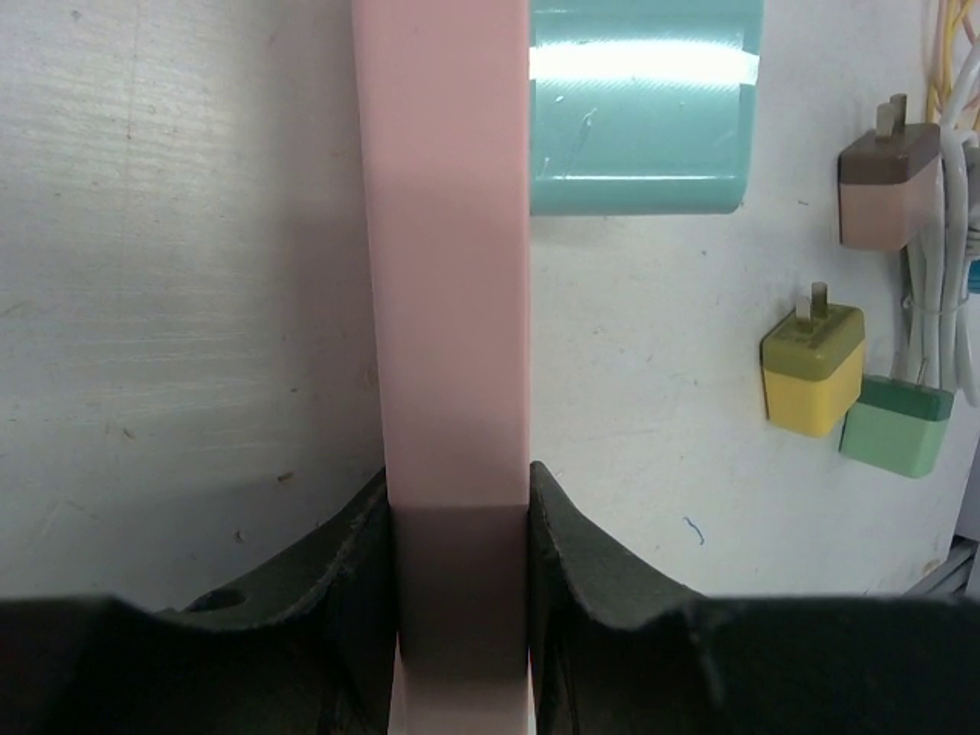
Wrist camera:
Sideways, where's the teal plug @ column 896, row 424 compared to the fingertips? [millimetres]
Close to 211 mm right.
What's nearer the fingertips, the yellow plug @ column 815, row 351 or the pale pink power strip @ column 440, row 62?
The pale pink power strip is nearer.
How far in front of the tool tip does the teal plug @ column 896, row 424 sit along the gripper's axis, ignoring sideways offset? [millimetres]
About 99 mm.
